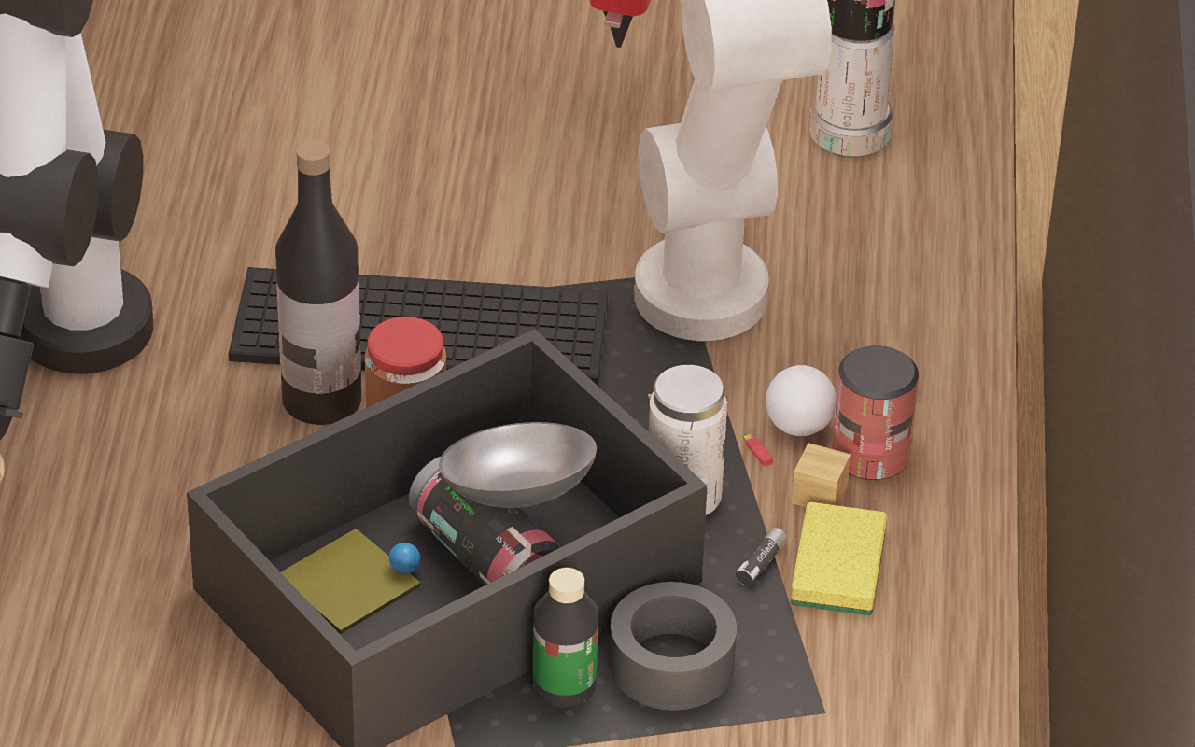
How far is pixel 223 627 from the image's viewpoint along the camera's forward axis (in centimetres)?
333.9

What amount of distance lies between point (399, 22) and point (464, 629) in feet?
3.324

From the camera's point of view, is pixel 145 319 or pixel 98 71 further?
pixel 98 71

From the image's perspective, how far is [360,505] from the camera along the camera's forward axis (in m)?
3.435

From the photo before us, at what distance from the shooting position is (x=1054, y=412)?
4.600 meters

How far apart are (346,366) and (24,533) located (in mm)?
338

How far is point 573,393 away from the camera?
11.249 feet

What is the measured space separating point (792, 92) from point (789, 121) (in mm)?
50

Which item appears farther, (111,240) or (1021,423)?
(1021,423)

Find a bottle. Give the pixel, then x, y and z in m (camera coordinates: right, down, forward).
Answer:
[318,300], at (-0.257, -0.067, 3.438)

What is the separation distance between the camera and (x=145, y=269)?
12.159 ft

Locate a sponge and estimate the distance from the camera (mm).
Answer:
(838, 558), 3386 mm

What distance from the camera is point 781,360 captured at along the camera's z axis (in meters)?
3.625

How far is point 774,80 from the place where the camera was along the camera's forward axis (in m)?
3.341

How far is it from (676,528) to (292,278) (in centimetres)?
42.9

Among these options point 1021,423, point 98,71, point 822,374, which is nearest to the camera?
point 822,374

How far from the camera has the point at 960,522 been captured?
3.461m

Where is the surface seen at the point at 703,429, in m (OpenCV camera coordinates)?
(0.096, 0.050, 3.375)

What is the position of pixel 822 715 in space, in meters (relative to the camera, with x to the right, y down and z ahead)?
(0.197, 0.300, 3.274)
